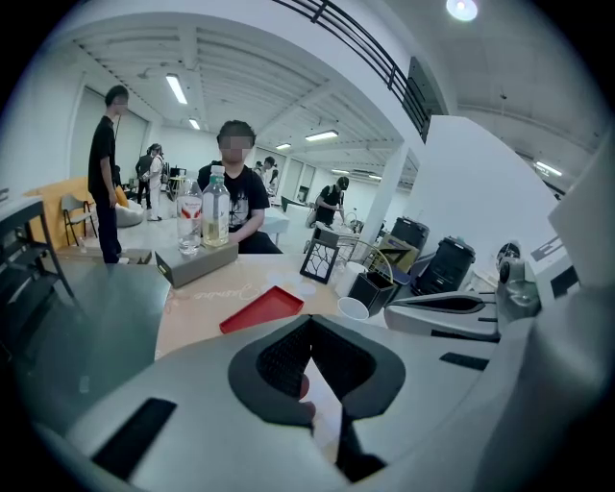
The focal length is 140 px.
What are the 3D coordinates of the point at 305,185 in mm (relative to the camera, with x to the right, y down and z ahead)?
(-150, -2301, 5365)

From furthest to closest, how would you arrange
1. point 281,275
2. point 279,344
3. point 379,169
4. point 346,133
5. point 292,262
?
point 379,169, point 346,133, point 292,262, point 281,275, point 279,344

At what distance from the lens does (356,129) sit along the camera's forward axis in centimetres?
264.0

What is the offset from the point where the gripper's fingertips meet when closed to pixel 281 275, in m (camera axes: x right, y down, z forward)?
(-0.104, 0.051, 0.380)

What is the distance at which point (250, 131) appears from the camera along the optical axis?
0.66 m

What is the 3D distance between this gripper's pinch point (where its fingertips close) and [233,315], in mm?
255

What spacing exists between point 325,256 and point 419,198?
10.353ft

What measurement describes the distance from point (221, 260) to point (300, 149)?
18.866 feet

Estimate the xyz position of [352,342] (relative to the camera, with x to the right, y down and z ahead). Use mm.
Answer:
(23, 52, 67)

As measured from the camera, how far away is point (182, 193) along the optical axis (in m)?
0.27

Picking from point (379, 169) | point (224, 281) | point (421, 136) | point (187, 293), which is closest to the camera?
point (187, 293)

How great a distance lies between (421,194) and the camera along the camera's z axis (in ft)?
8.18

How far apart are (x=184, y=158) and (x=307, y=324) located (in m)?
5.76

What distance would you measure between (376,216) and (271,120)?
3.57 metres

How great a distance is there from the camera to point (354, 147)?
11.209 feet

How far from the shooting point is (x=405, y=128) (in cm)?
182.8

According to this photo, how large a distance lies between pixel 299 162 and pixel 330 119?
278.5 cm

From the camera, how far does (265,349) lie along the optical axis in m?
0.06

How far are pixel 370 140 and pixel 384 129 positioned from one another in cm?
82.1

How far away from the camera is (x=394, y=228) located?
2342 mm

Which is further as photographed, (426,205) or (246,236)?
(426,205)

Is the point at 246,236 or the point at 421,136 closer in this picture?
the point at 246,236

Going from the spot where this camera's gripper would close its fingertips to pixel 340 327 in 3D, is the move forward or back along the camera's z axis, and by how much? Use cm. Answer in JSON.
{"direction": "back", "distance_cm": 2.5}

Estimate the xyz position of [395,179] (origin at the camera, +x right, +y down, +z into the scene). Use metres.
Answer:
(1.578, -1.211, 2.289)

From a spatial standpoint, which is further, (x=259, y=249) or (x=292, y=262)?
(x=259, y=249)

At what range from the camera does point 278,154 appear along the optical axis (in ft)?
16.28

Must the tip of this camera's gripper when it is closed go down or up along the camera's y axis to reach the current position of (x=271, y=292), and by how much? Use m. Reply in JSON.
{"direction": "down", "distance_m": 0.080}
